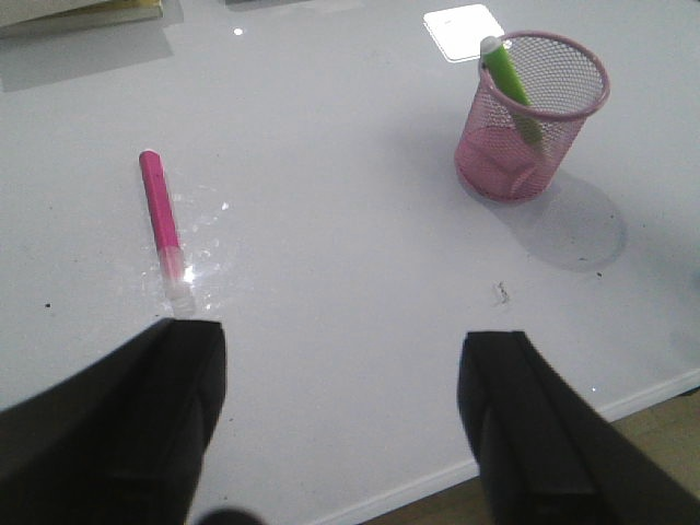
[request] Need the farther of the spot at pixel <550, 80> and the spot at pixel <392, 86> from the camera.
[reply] The spot at pixel <392, 86>.
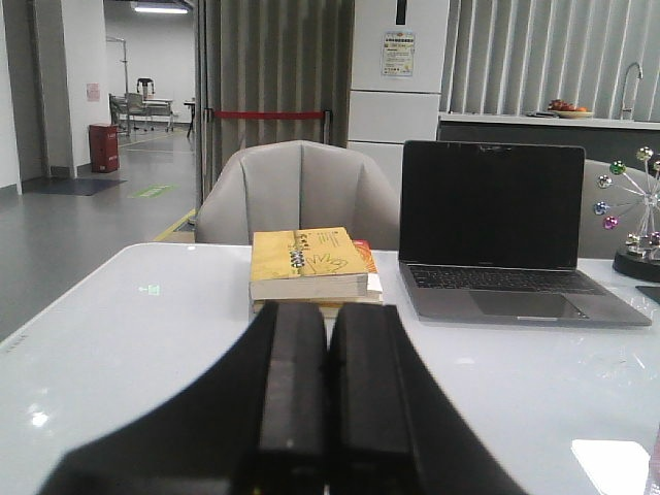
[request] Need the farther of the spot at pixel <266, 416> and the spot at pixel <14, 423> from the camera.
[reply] The spot at pixel <14, 423>.
